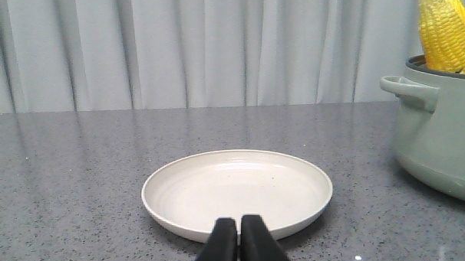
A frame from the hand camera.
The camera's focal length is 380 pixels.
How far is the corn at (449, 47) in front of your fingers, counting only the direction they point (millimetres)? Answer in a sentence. Looking down the gripper's axis, the fingertips are behind the corn at (449, 47) by 291 millimetres.
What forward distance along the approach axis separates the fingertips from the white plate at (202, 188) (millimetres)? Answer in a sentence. Only counting the approach direction, the white plate at (202, 188) is forward of the fingertip plane by 287 millimetres.
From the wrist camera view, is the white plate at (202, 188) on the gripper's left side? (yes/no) Yes
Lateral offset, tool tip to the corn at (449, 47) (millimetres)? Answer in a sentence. Taken left-right from the claw, the corn at (449, 47) is located 218 millimetres to the right.
